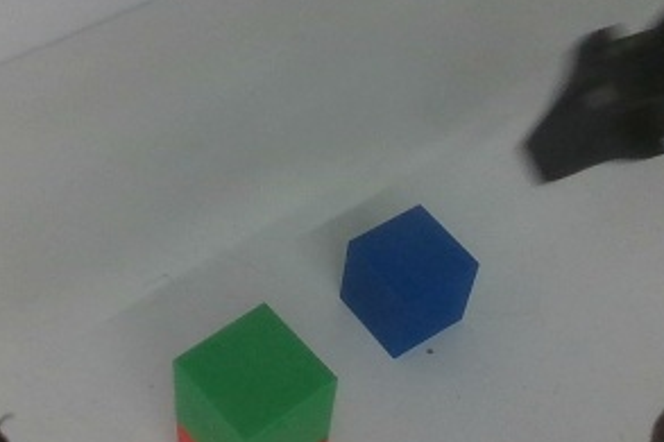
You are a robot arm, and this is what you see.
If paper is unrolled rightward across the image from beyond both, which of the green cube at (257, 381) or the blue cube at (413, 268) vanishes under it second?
The blue cube
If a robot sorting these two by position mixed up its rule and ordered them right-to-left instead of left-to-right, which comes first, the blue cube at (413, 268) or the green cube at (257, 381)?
The blue cube
